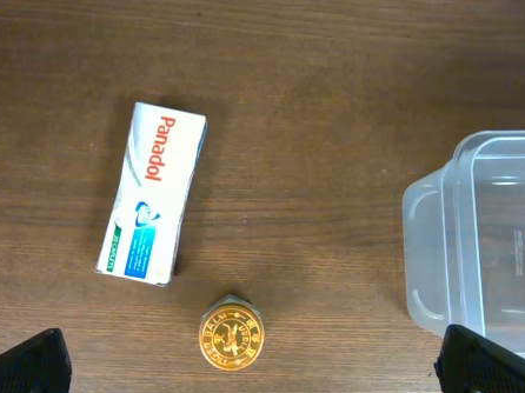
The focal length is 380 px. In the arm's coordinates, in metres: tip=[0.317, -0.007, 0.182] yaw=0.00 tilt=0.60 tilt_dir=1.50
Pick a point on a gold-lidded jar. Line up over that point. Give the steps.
Gold-lidded jar: at (231, 328)
Spot straight below the gripper: (243, 294)
Error right in the image ~ -0.008 m
Error up in the image ~ -0.017 m
Image right, in the arm's axes = (cos(yaw), sin(yaw)) = (cos(0.00), sin(0.00)) = (1.000, 0.000)
Image up, in the arm's axes = (-sin(yaw), cos(yaw)) = (0.000, 1.000)
Move = error right * image right + error up * image up = -0.008 * (1.000, 0.000) + (-0.017) * (0.000, 1.000) = (-0.008, -0.017) m
Goal = tip + move = (0.317, -0.007) + (-0.008, -0.017) = (0.309, -0.024) m
Distance to move = sqrt((-0.008)**2 + (-0.017)**2) = 0.019 m
Already lined up (within 0.02 m)? 0.019 < 0.02, so yes
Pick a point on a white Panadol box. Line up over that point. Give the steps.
White Panadol box: at (166, 135)
Spot straight below the gripper: (243, 294)
Error right in the image ~ -0.056 m
Error up in the image ~ 0.110 m
Image right, in the arm's axes = (cos(yaw), sin(yaw)) = (cos(0.00), sin(0.00)) = (1.000, 0.000)
Image up, in the arm's axes = (-sin(yaw), cos(yaw)) = (0.000, 1.000)
Move = error right * image right + error up * image up = -0.056 * (1.000, 0.000) + 0.110 * (0.000, 1.000) = (-0.056, 0.110) m
Goal = tip + move = (0.317, -0.007) + (-0.056, 0.110) = (0.261, 0.103) m
Distance to move = sqrt((-0.056)**2 + 0.110**2) = 0.123 m
Already lined up (within 0.02 m)? 0.123 >= 0.02, so no
